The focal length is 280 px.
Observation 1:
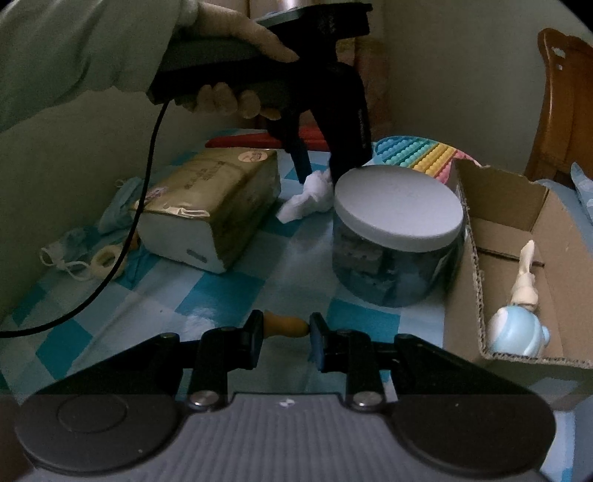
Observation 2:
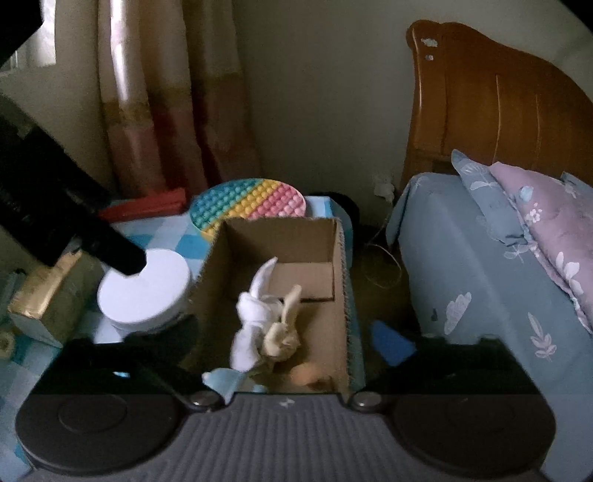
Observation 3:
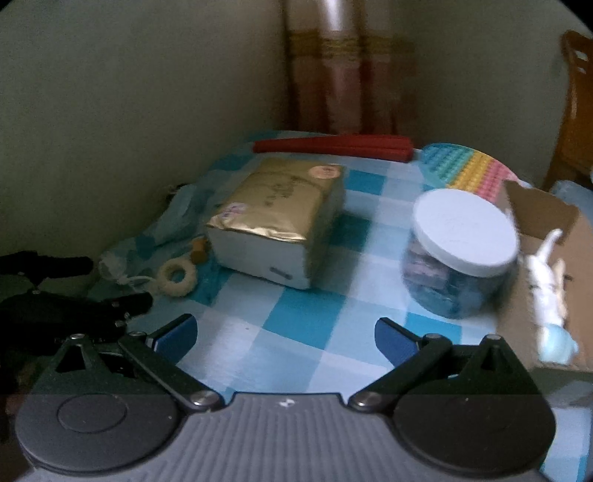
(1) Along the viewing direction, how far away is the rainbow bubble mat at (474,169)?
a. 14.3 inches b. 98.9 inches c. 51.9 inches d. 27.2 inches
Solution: a
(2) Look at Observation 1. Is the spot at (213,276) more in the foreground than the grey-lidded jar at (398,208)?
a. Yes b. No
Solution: b
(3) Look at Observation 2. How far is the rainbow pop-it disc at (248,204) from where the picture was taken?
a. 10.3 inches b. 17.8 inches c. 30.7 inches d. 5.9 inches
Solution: b
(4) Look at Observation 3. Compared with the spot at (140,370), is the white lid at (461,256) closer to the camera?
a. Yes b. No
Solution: b
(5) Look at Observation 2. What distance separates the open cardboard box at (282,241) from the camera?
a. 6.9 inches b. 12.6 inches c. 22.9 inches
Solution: b
